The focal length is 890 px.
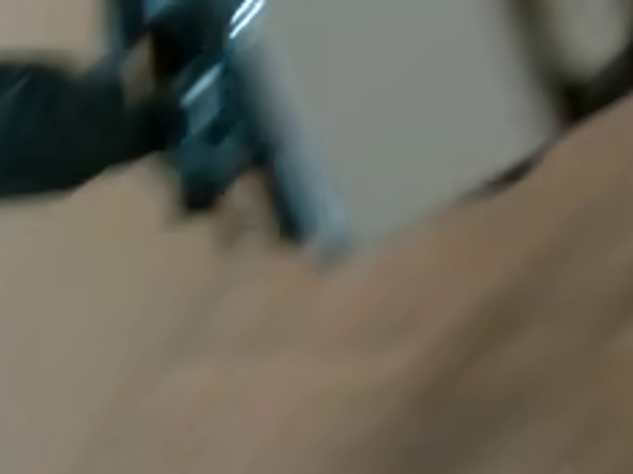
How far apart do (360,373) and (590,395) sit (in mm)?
217

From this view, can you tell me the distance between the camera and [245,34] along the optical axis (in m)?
0.22

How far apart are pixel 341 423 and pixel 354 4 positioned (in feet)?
1.20

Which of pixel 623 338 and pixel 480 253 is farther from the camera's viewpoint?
pixel 480 253

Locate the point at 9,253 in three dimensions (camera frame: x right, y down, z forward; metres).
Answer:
(-0.351, 0.019, 1.015)

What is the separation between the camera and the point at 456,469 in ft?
1.40

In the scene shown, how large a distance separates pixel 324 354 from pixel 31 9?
654 mm

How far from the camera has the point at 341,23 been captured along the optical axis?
9.11 inches

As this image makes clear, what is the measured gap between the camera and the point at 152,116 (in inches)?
14.53

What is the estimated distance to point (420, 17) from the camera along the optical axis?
0.24 meters

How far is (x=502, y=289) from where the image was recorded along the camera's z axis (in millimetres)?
520

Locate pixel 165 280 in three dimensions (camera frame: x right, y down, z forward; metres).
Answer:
(-0.184, 0.054, 1.087)

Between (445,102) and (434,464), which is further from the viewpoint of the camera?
(434,464)

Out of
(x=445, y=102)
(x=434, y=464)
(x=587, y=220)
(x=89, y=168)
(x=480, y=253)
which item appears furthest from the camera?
(x=480, y=253)

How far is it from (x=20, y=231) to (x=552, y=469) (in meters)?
0.80

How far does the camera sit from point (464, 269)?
0.58 metres

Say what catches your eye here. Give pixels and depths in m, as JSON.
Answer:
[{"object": "blurred grey box", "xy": [404, 34], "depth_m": 0.241}]

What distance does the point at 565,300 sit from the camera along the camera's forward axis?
46.1cm
